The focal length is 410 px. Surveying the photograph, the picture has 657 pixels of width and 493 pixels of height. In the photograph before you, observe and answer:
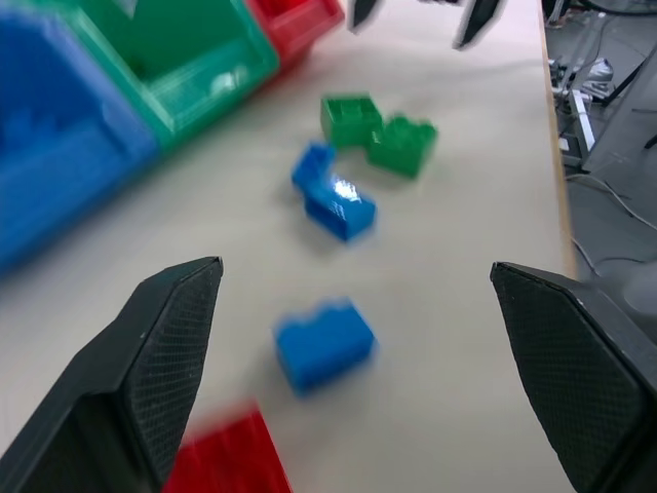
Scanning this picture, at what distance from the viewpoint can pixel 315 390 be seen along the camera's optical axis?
0.468ft

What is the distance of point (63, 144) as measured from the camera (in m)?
0.166

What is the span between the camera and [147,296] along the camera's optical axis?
0.074 metres

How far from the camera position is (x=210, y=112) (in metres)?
0.231

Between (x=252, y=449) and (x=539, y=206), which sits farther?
(x=539, y=206)

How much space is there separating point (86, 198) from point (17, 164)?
0.084 feet

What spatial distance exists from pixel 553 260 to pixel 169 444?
0.610 ft

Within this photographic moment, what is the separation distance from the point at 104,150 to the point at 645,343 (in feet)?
0.639

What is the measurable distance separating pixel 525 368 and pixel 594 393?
2.2cm

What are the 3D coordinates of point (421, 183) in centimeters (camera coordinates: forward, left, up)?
(23.4, -5.4, 3.7)

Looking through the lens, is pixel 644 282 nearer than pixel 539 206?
No

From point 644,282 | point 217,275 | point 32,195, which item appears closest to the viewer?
point 217,275

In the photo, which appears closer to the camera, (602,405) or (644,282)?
(602,405)

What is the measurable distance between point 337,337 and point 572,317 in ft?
0.274

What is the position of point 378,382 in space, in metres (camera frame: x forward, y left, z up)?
(0.145, -0.018, -0.048)

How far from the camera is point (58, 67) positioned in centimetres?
17.6

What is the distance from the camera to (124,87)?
0.189 meters

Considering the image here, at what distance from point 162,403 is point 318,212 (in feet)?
0.477

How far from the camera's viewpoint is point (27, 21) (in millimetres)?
169

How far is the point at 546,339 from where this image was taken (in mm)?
79

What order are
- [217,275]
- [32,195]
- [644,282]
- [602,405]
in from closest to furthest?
[602,405], [217,275], [32,195], [644,282]

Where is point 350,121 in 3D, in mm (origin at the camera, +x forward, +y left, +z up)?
(246, -14, 77)

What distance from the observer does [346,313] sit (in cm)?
14.8
